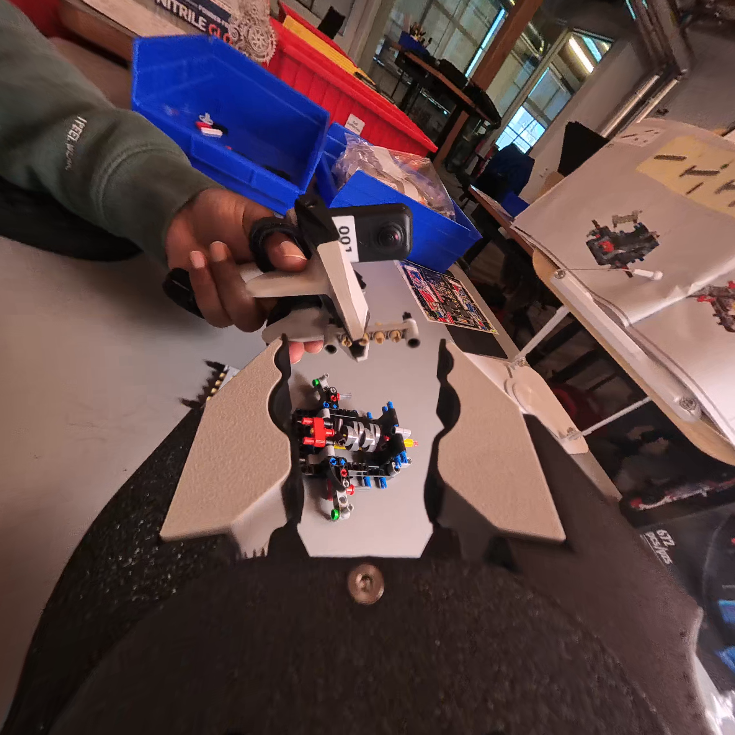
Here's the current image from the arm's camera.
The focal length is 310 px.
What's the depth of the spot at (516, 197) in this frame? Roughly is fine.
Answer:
Depth: 225 centimeters.
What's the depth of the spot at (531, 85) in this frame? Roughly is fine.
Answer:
Depth: 455 centimeters.
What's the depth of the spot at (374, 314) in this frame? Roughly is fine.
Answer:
Depth: 42 centimeters.
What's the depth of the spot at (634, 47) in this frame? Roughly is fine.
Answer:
Depth: 357 centimeters.
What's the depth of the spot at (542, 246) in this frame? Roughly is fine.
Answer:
Depth: 42 centimeters.
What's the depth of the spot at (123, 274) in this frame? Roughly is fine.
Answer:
Depth: 26 centimeters.
